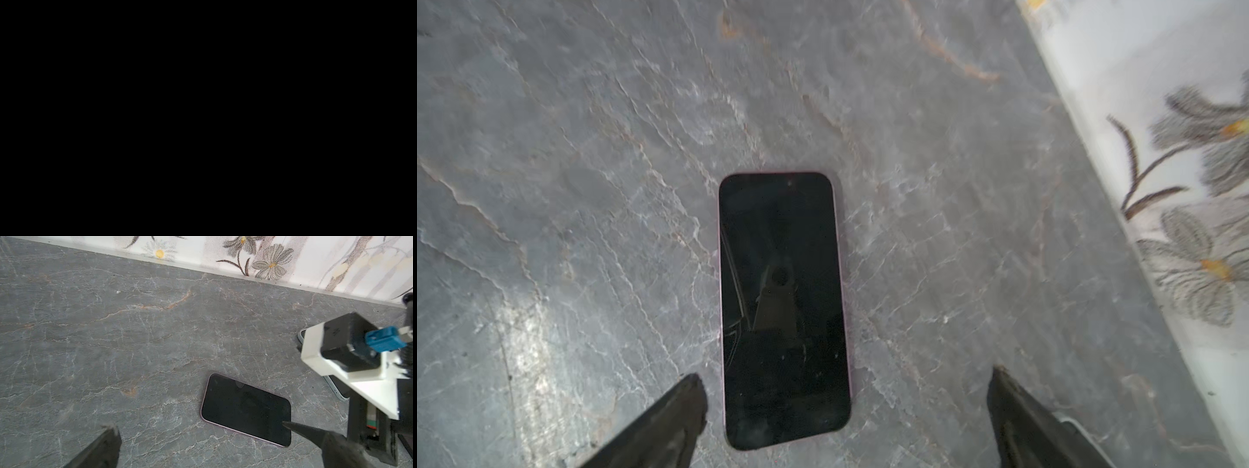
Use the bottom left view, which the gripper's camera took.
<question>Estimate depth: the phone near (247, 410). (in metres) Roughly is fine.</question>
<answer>0.32 m</answer>
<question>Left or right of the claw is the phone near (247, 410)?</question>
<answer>right</answer>
